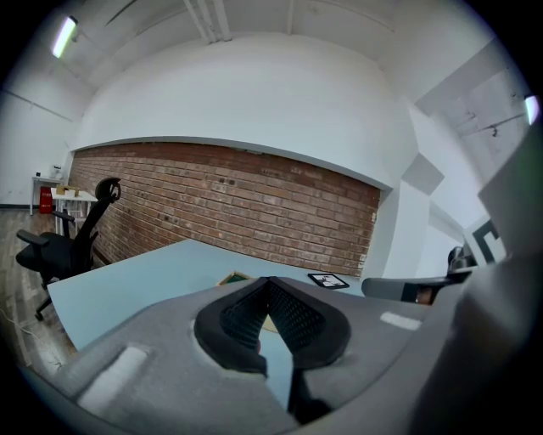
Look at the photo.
(1) What's the z-distance of the point at (204, 216) from the camera? A rough figure will do.
Solution: 0.82 m
(2) the point at (377, 223) further than 1.5 m from cam
Reply YES or NO.
Solution: NO
(3) Find the distance between the point at (289, 123) and the camera. A rough figure will do.
Solution: 0.67 m
(4) The point at (231, 135) and the point at (237, 251): which is further from the camera?
Solution: the point at (237, 251)
